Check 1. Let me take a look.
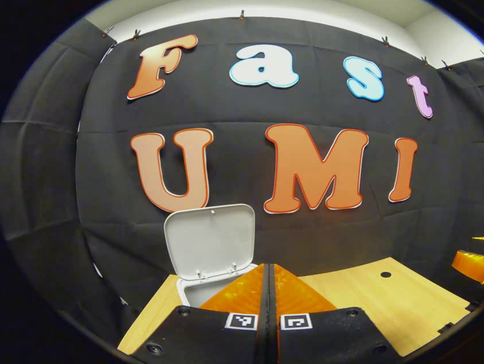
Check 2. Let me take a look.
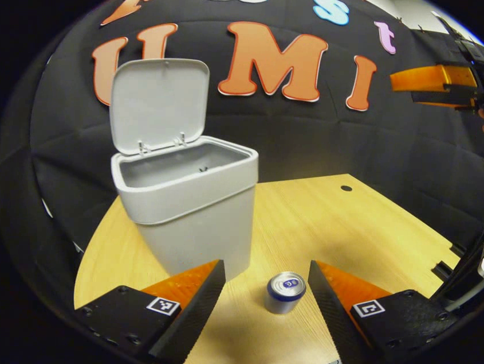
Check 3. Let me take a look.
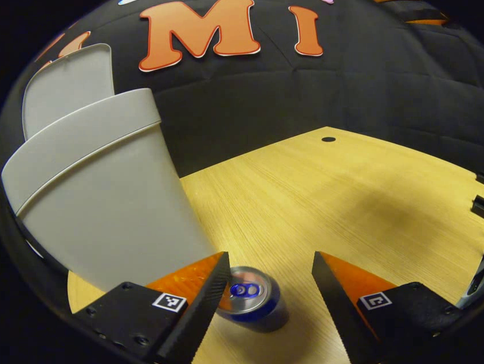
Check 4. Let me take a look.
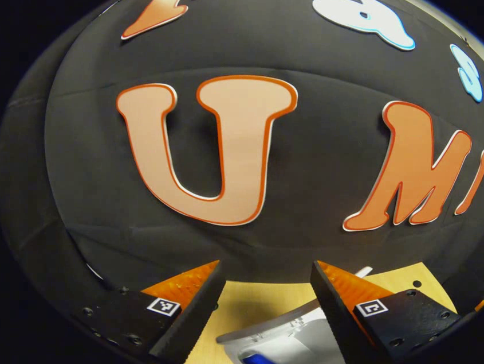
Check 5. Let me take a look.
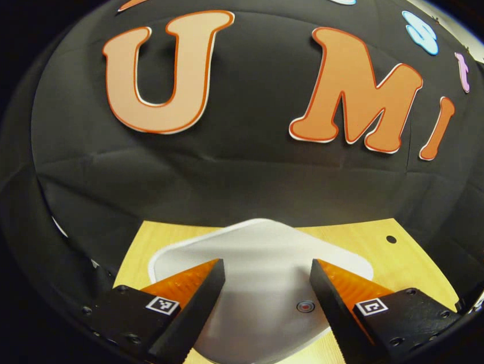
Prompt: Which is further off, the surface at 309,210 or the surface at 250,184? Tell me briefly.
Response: That's the surface at 309,210.

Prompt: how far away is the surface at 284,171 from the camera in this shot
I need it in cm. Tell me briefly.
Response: Roughly 44.8 cm from the viewpoint.

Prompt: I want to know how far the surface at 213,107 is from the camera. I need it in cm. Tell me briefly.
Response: Its depth is about 33.7 cm.

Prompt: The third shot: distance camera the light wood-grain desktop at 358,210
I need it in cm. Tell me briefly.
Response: Looks like 28.9 cm.

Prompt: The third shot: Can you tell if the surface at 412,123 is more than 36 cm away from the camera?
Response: Yes.

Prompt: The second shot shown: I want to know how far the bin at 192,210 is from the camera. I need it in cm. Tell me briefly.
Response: It's 22.1 cm away.

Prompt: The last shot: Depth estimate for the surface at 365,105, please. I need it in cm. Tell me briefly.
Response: Approximately 31.9 cm.

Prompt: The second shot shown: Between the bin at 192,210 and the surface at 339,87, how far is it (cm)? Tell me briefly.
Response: Best guess: 73.0 cm.

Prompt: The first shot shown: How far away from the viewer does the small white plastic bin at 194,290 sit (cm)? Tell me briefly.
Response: 36.8 cm or so.

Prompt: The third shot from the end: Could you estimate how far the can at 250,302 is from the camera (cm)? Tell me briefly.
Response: It's roughly 10.9 cm from the lens.

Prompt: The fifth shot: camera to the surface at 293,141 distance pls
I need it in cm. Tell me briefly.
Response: It's roughly 38.9 cm from the lens.

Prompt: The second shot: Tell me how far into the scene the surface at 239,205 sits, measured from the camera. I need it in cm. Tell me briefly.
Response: About 27.6 cm.

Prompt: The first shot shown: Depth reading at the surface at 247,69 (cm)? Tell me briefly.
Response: The camera is 52.1 cm from the surface at 247,69.

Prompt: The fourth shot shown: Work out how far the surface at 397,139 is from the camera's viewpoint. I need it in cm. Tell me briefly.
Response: It's roughly 22.9 cm from the lens.

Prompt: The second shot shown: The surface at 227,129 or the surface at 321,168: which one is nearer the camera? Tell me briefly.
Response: It's the surface at 227,129.

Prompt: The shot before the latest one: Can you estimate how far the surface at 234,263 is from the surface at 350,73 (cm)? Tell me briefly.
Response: The distance is about 57.0 cm.

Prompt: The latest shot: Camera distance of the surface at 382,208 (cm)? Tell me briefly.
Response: 58.1 cm.

